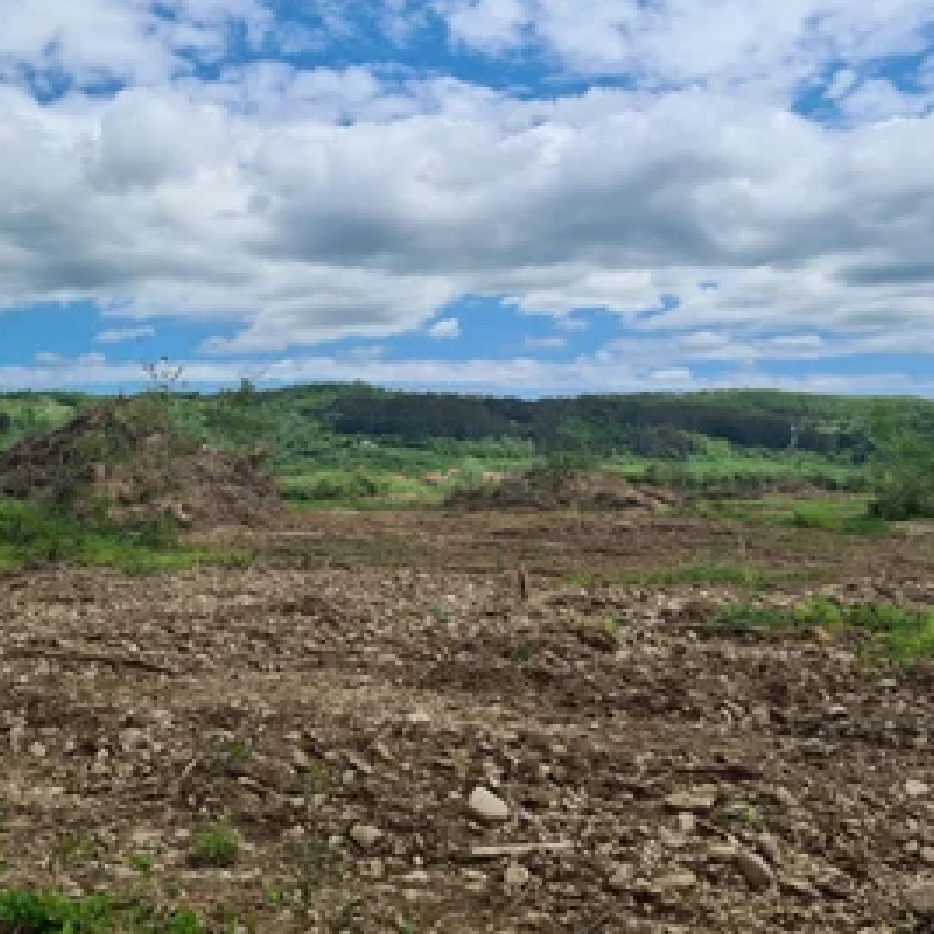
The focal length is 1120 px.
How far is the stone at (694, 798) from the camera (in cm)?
607.8
